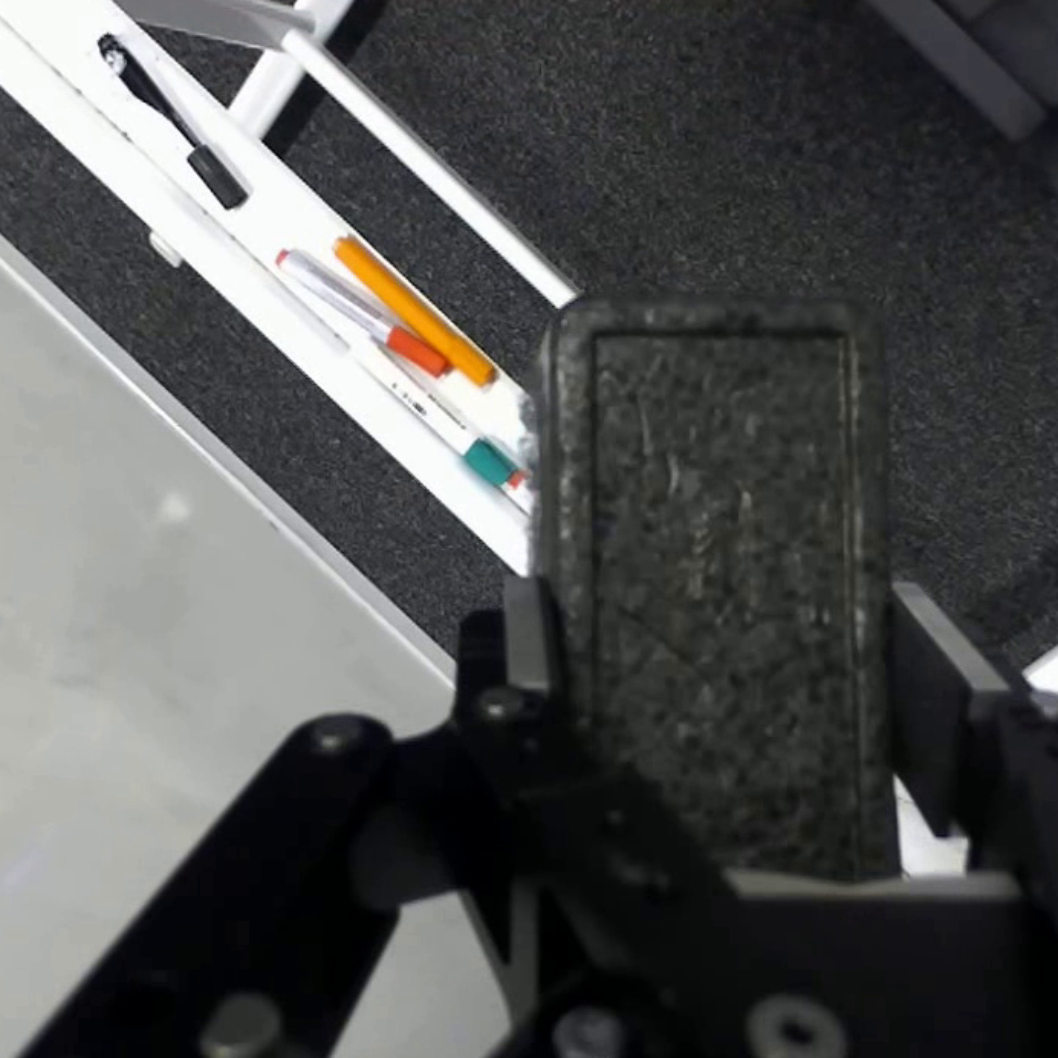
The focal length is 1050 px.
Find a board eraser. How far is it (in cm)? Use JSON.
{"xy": [711, 399], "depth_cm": 15.8}
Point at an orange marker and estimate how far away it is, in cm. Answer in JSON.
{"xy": [427, 323], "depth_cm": 69.6}
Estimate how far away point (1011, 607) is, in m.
1.43
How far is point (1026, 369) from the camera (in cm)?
133.3
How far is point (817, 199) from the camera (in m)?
1.34
